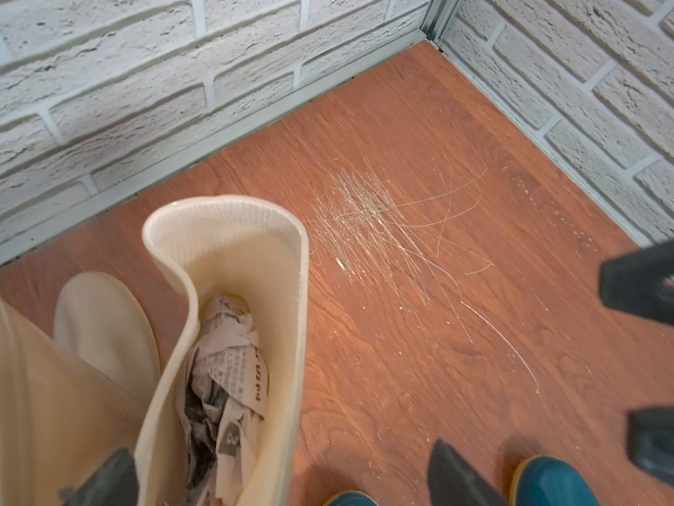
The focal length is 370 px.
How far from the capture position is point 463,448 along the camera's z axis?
401 mm

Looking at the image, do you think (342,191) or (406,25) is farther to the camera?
(406,25)

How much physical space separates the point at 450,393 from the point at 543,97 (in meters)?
0.432

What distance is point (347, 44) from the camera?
55.0cm

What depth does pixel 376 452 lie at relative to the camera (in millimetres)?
379

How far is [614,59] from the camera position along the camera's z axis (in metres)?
0.506

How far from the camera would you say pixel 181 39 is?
0.357m

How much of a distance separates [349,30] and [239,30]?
0.190m

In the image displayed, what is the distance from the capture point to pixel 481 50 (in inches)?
24.35

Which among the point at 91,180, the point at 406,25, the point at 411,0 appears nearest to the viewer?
the point at 91,180

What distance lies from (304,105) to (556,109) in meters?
0.366

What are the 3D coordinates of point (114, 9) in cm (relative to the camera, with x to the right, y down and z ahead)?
(-18.9, -19.4, 29.1)

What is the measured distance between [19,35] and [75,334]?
0.834 ft

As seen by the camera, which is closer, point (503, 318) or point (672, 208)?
point (503, 318)

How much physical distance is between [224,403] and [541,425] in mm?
377

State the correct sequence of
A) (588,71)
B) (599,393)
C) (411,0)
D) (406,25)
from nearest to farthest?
(599,393), (588,71), (411,0), (406,25)

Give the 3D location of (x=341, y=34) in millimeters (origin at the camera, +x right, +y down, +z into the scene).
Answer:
(3, -286, 524)

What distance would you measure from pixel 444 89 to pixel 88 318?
554 mm

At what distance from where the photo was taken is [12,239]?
1.246ft

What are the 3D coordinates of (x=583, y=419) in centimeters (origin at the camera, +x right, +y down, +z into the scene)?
(25.6, 16.4, 44.2)

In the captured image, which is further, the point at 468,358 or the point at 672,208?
the point at 672,208

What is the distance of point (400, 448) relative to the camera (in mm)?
386

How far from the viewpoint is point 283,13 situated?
1.399 ft
